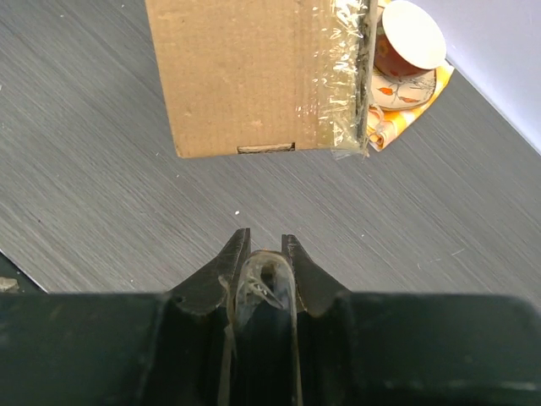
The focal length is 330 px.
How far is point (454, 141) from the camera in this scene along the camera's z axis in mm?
556

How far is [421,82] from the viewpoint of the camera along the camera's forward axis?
0.532m

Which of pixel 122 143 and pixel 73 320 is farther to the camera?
pixel 122 143

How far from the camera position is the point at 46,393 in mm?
28

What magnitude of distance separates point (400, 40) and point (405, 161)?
0.173m

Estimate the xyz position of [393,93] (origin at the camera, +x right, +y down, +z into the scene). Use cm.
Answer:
(19.0, -17.0, 51.3)

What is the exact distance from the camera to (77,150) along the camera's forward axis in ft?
1.159

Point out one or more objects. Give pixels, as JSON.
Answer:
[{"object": "clear tape scrap", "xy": [264, 287]}]

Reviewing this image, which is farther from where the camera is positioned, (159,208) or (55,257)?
(159,208)

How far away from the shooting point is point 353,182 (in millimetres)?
462

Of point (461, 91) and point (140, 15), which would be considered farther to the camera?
point (461, 91)

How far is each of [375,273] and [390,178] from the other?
0.145 m

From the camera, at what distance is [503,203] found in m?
0.553

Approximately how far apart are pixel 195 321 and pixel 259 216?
357 millimetres

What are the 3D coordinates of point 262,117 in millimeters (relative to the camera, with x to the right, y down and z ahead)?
(-5, -42, 162)

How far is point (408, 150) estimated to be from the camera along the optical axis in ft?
1.688

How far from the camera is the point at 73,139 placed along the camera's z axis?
1.165ft

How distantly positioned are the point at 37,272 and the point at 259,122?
0.281 m
